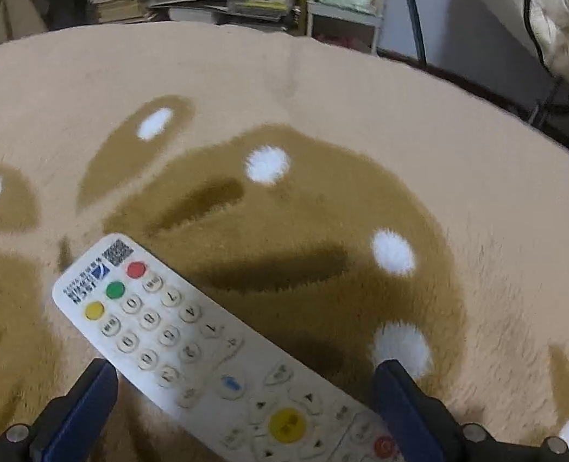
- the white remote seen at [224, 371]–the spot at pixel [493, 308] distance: 12 cm
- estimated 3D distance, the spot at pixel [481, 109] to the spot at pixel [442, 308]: 22 cm
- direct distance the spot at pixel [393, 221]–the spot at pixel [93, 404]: 14 cm
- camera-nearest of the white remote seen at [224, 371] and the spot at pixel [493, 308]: The white remote seen at [224, 371]
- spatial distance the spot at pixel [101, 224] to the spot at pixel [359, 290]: 12 cm
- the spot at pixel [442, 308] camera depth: 13 cm
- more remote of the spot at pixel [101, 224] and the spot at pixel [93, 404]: The spot at pixel [101, 224]
